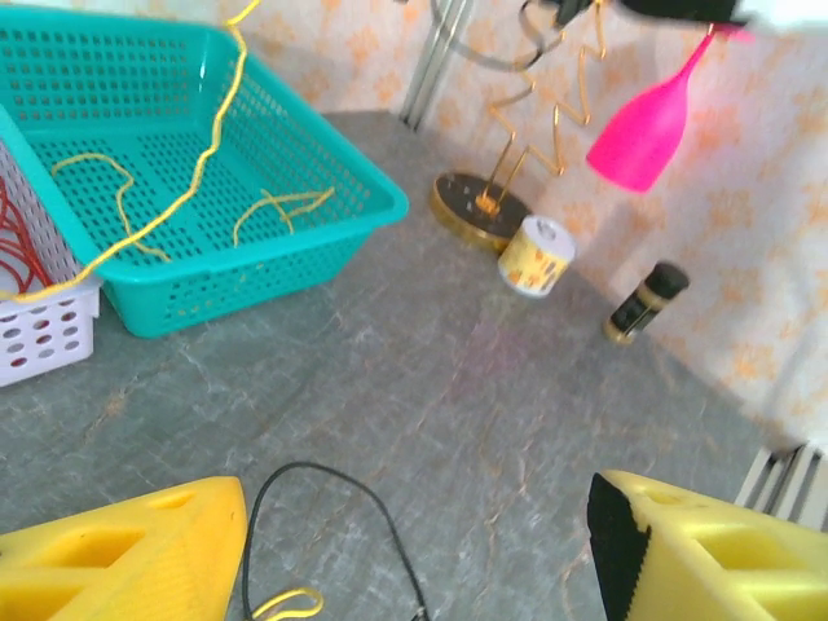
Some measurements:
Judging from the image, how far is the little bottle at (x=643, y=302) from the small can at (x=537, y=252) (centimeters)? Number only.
12.8

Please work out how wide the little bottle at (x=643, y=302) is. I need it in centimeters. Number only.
3.5

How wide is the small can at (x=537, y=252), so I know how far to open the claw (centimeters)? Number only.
7.2

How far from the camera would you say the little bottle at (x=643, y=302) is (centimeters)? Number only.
56.1

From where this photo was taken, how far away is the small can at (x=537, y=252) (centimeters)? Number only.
57.2

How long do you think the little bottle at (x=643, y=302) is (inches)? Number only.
4.3

